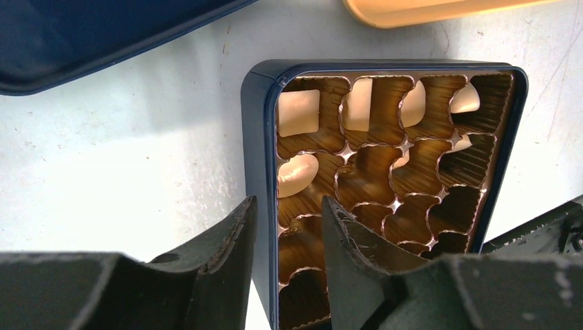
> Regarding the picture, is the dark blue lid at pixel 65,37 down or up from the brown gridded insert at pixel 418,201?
up
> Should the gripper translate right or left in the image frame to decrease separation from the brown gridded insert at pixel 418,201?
right
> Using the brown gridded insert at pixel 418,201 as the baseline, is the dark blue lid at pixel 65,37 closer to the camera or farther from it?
closer
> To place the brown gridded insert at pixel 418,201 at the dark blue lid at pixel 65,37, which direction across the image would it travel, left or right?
left
